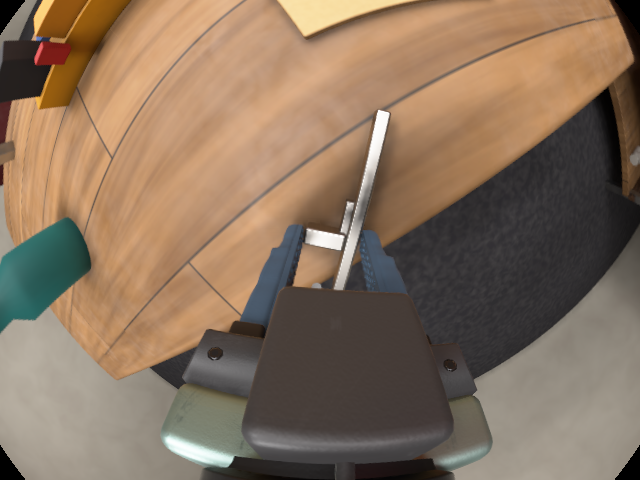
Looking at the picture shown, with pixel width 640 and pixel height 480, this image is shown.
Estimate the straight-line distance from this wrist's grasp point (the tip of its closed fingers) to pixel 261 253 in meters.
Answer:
0.06

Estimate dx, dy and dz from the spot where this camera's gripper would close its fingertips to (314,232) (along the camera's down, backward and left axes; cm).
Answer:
(-0.3, 0.6, 1.3)

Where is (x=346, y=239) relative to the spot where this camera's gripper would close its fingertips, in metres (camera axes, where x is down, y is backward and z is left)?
(0.002, 0.005, -0.010)

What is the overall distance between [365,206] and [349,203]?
12 millimetres

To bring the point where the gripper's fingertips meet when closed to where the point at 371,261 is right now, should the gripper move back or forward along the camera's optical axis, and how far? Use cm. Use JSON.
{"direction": "back", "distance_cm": 4.3}

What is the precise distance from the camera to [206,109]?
13.9 cm

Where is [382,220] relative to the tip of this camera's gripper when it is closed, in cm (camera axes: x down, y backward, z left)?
(-1.3, -0.1, -3.9)

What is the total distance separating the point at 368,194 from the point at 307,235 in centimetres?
5.2

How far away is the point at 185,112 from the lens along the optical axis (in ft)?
0.46

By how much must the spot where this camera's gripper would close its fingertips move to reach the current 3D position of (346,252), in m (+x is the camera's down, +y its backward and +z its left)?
(0.011, 0.001, -0.011)

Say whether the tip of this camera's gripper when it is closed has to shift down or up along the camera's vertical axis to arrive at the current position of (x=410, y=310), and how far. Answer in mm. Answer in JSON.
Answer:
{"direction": "down", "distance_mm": 17}

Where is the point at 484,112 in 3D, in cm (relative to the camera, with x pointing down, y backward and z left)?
(-9.8, -12.5, -12.7)

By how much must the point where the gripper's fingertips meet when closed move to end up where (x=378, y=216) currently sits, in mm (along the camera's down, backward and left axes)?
(-16, 0, -35)

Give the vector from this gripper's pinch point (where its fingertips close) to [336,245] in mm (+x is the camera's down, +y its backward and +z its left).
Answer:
(6, 3, -3)

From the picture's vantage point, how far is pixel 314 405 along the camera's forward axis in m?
0.03

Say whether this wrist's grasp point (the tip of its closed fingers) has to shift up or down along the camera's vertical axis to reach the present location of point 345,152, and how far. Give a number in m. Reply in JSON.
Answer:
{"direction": "up", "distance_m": 0.059}

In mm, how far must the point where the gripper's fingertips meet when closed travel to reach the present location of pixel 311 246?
22

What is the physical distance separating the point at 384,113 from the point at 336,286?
0.434 ft

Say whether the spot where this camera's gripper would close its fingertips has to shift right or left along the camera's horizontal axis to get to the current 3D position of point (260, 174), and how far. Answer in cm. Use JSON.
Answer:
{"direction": "left", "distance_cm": 5.3}

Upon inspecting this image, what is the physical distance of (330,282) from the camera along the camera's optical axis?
3.589ft
